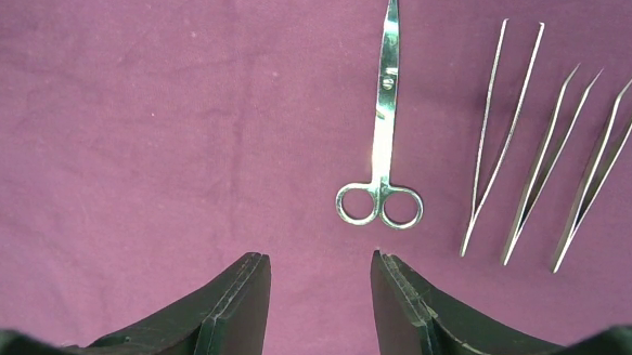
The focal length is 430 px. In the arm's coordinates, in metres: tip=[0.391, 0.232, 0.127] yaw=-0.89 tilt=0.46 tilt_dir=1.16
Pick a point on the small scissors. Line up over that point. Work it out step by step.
Small scissors: at (379, 188)
Going straight down, the gripper lands at: (358, 150)
Gap right in the image ≈ 0.014 m
Gap up in the image ≈ -0.023 m
Image right, in the arm's axes = (cos(yaw), sin(yaw)) = (cos(-0.89), sin(-0.89)) = (0.629, -0.777)
Image up, in the arm's axes = (-sin(yaw), cos(yaw)) = (0.777, 0.629)
Move = gap right × image right + gap up × image up = 0.014 × (0.629, -0.777) + (-0.023) × (0.777, 0.629) = (-0.009, -0.025) m
Target = tip + move = (0.391, 0.232) + (-0.009, -0.025) = (0.382, 0.207) m
Length of the move = √((-0.009)² + (-0.025)²) = 0.027 m
Lined up to begin with (within 0.02 m)? 0.027 ≥ 0.02, so no
